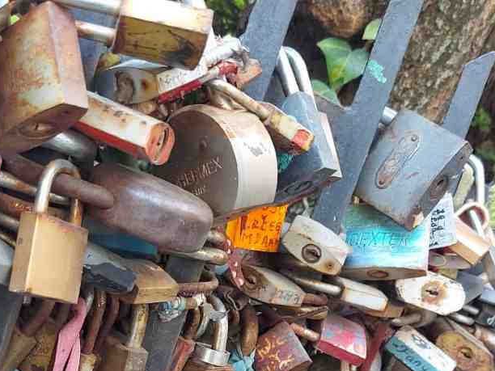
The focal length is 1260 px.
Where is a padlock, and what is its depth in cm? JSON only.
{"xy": [310, 118], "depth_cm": 92.1}
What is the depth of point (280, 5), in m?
0.927
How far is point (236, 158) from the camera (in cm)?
83.3
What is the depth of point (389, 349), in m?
1.107
